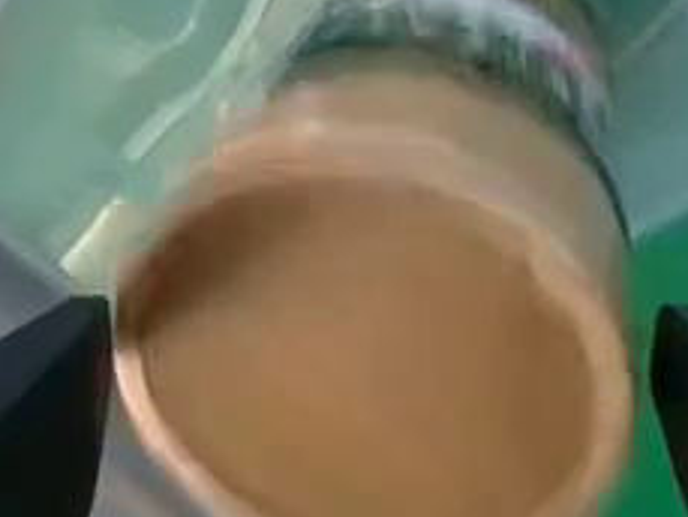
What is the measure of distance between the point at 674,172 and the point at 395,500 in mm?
130

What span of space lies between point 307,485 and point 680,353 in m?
0.041

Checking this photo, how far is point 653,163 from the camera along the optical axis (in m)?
0.210

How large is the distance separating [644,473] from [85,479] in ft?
0.612

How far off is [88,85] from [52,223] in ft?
0.143

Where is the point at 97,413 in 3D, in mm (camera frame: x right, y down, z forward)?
(-25, 16, 99)

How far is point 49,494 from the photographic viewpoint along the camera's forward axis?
0.283ft

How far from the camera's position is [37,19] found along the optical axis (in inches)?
8.91

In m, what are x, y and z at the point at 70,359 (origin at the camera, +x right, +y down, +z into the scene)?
(-0.025, 0.009, 0.089)

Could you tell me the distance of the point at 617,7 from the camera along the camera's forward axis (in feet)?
0.636

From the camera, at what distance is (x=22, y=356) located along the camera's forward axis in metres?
0.088

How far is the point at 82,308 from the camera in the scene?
0.334 ft

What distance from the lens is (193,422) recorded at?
107mm

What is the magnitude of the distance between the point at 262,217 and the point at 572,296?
30 millimetres

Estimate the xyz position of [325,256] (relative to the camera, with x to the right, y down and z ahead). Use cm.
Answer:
(-0.2, 0.0, 9.6)

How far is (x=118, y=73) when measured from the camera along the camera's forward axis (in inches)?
9.00

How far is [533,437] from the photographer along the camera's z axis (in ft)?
0.325

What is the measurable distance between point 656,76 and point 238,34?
90 mm
